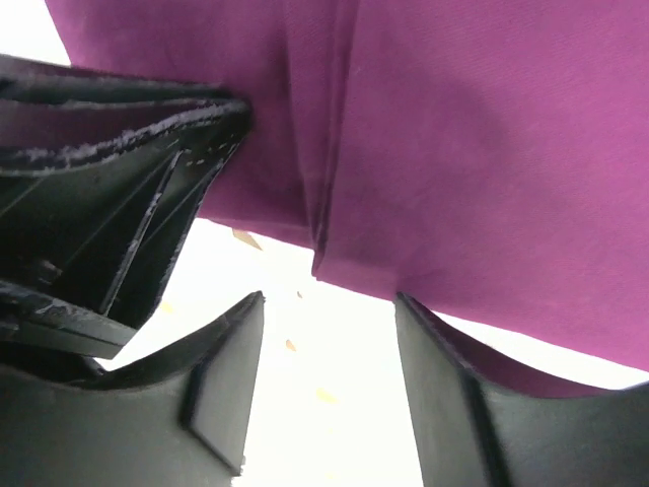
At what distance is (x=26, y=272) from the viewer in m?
0.07

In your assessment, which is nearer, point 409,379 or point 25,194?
point 25,194

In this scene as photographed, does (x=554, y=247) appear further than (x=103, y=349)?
Yes

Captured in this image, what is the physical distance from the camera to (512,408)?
0.05 meters

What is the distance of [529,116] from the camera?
10.5 cm

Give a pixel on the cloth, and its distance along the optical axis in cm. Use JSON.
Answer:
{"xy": [456, 152], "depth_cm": 11.7}

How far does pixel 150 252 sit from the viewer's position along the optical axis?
0.12 meters

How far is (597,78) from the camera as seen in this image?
9.6cm

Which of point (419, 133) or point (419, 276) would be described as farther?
point (419, 276)

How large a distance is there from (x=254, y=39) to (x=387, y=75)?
1.60 inches

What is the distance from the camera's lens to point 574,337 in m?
0.15

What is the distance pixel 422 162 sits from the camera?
0.399 ft

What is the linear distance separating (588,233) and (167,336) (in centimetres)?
23.7

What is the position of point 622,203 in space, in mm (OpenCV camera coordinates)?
(85, -14, 116)

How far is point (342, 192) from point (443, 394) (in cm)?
7.6

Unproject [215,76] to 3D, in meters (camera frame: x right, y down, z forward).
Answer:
(-0.037, -0.055, 0.126)

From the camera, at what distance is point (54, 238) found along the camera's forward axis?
84mm

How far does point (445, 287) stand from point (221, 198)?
0.306ft
